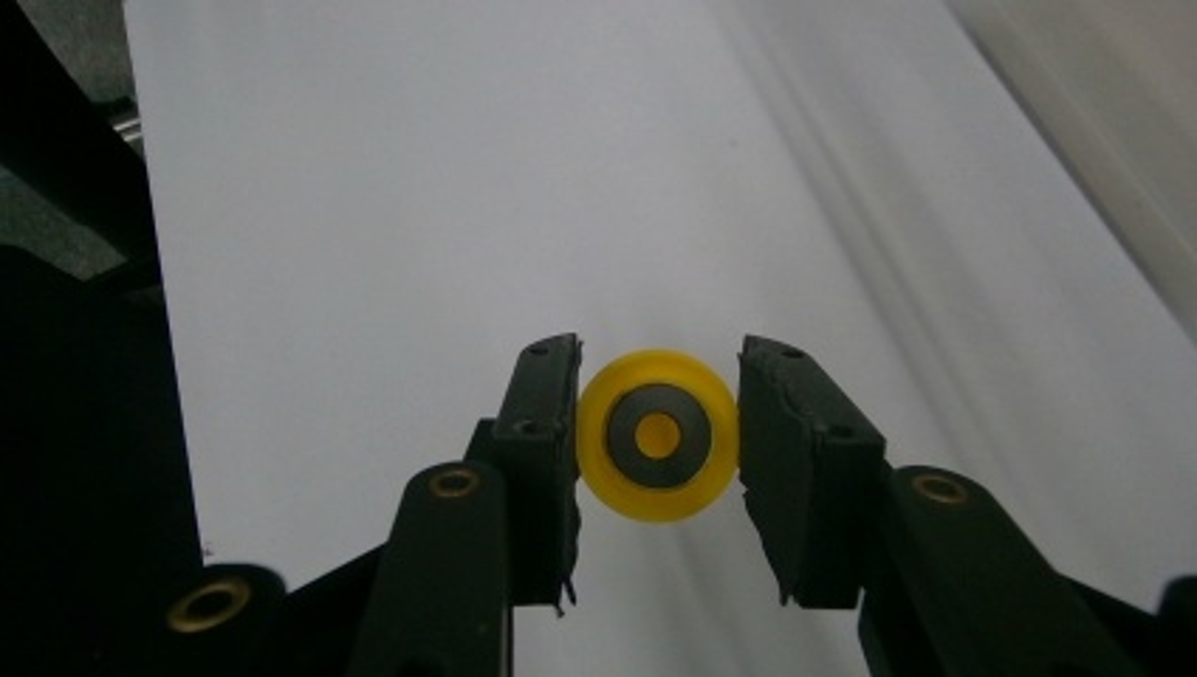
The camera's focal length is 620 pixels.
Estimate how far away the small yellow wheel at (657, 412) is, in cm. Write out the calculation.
Physical size: about 2.4 cm
Edge pixels: (657, 351), (657, 520)
Size in the image = 520 - 351 = 169 px
Depth = focal length * physical size / size in the image = 620 * 2.4 / 169 = 8.8 cm
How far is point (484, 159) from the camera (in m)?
0.185
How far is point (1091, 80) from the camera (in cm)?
16.9
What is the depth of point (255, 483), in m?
0.163
